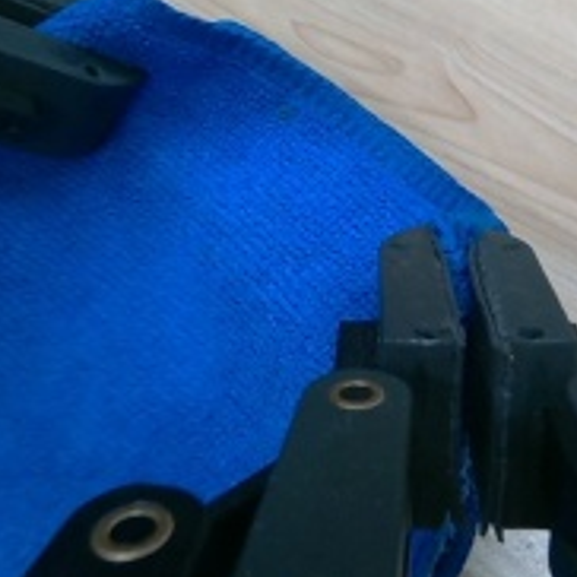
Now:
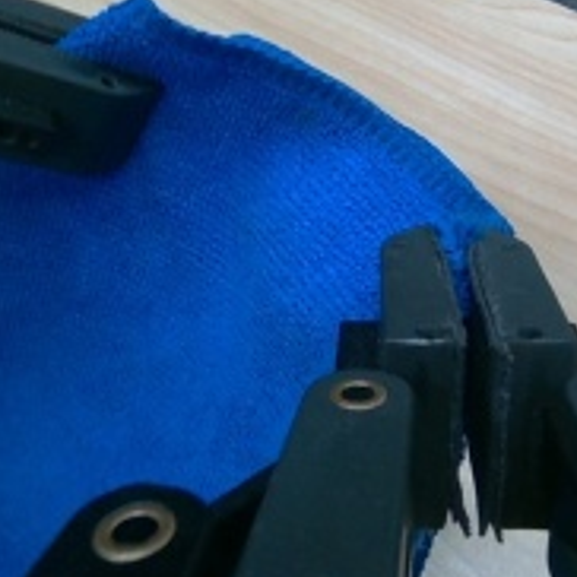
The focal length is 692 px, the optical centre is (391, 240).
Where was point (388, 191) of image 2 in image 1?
moved
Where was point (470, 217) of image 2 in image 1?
on the gripper
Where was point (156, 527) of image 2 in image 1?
on the gripper
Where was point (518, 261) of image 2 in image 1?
on the gripper
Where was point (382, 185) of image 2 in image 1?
moved
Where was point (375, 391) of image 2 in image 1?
on the gripper
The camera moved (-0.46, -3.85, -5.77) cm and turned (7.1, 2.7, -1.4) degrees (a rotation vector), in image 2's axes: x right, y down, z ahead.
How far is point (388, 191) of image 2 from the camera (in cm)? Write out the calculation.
Same point in image 1: it moved, so can't triangulate
Estimated depth ~ 12.0 cm
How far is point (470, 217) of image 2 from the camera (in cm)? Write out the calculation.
Same point in image 1: it moves with the camera, so can't triangulate
Estimated depth ~ 11.5 cm
